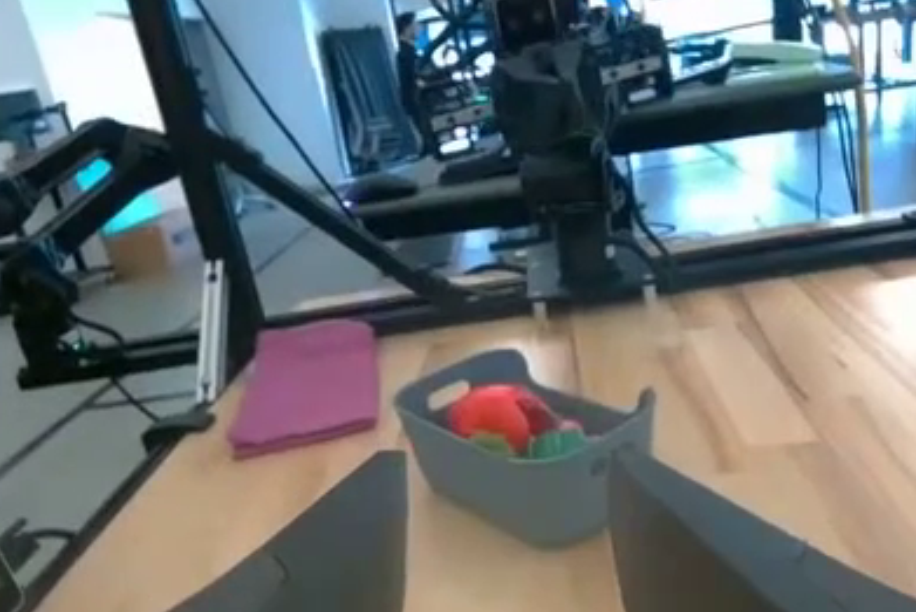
[request] For alignment with the tupperware at [528, 495], is a rightward move of the end effector required?
[reply] Yep
[request] Vertical misalignment, gripper frame, to the tupperware at [528, 495]: how much and which way (inches)? Reply in plain English.
[reply] Jog 6.2 in down.
[request] What advance is still needed to bring the fingertips level with the tupperware at [528, 495] (inches)? Reply in plain English.
[reply] About 9.8 in along the axis.
